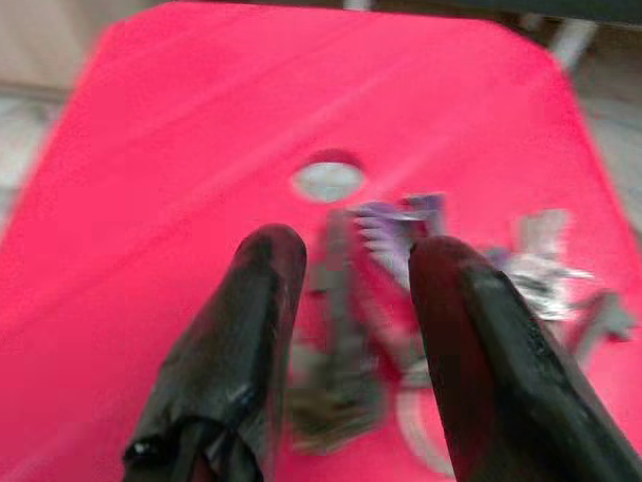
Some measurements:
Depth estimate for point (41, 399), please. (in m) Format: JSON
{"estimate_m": 0.125}
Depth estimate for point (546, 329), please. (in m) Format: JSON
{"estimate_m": 0.063}
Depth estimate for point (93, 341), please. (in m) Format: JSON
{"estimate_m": 0.135}
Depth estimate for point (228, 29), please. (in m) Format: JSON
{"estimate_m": 0.223}
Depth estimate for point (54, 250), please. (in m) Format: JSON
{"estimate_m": 0.152}
